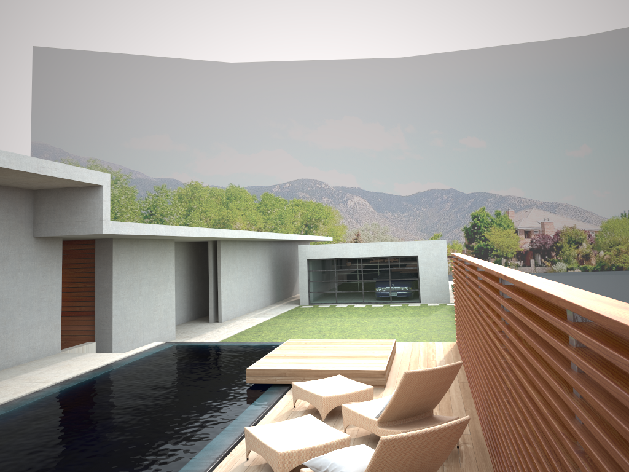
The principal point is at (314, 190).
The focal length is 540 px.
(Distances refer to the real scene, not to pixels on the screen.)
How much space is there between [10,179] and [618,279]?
136 ft

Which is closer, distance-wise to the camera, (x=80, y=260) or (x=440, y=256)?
(x=80, y=260)

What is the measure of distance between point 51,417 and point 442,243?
1971 centimetres

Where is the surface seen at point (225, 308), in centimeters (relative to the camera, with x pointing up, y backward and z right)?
(-437, -2013, -331)

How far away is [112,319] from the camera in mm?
13003

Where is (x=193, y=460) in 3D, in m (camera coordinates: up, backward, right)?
(-2.54, -5.11, -1.14)

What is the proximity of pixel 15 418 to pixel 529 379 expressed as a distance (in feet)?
21.1

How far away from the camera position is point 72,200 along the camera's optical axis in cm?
1044

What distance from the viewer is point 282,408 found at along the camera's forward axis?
666 centimetres

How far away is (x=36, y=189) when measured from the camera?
1060 centimetres

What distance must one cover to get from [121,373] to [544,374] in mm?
8183

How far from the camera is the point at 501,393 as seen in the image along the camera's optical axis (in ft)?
12.5

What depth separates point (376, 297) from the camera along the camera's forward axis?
24730mm

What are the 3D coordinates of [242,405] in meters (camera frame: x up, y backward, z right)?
(-2.72, -6.85, -0.90)

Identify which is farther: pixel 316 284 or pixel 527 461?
pixel 316 284

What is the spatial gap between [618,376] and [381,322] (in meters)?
17.5

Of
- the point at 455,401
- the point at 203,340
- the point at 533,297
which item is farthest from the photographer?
the point at 203,340

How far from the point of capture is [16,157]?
8.18m

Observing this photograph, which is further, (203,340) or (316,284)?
(316,284)

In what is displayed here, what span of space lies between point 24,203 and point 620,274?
47.3m

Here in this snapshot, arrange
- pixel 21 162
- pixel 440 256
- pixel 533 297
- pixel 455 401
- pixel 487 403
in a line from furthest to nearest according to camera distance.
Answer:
1. pixel 440 256
2. pixel 21 162
3. pixel 455 401
4. pixel 487 403
5. pixel 533 297

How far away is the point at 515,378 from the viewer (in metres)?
3.19

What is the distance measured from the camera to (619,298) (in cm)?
2744
